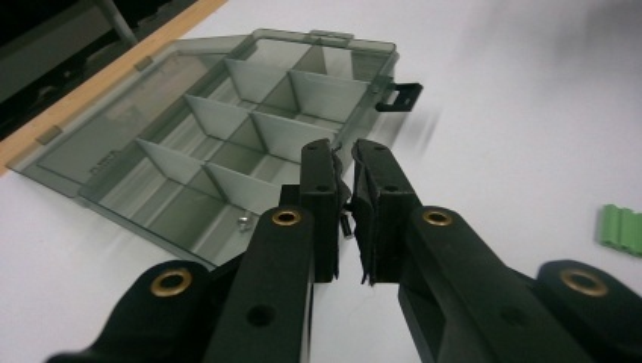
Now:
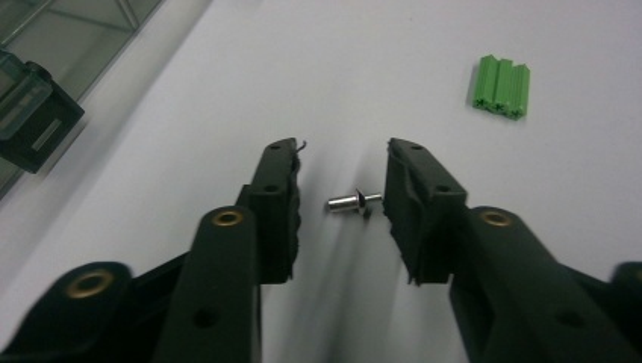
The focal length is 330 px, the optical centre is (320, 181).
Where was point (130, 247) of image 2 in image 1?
[360, 324]
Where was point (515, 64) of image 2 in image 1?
[636, 213]
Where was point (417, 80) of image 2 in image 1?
[549, 220]
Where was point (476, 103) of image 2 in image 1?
[603, 242]
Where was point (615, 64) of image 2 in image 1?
out of view
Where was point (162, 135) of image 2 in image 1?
hidden
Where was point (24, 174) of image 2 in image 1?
hidden
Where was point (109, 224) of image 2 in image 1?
[345, 307]
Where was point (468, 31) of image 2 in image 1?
[589, 180]
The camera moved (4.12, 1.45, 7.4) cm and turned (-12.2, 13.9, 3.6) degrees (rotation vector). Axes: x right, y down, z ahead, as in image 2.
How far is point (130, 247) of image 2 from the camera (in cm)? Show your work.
Same point in image 1: (360, 324)
Lens distortion: small
Corrected for the turn = (360, 324) rotated by (12.2, -13.9, -3.6) degrees = (286, 246)
Parallax in x = 286 - 130 = 156 px
Pixels from centre = 286 - 320 = -34 px
Depth = (focal length · move right - pixels from centre · move ahead) / parallax = (330 · 4.12 - (-34) · 7.4) / 156 = (1359.6 - (-251.6)) / 156 = 1611.2 / 156 = 10.3 cm
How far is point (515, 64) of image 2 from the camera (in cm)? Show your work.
Same point in image 1: (636, 213)
Lens distortion: small
Corrected for the turn = (636, 213) rotated by (12.2, -13.9, -3.6) degrees = (510, 128)
Parallax in y = 128 - 64 = 64 px
Pixels from centre = 128 - 181 = -53 px
Depth = (focal length · move down - pixels from centre · move ahead) / parallax = (330 · 1.45 - (-53) · 7.4) / 64 = (478.5 - (-392.2)) / 64 = 870.7 / 64 = 13.6 cm
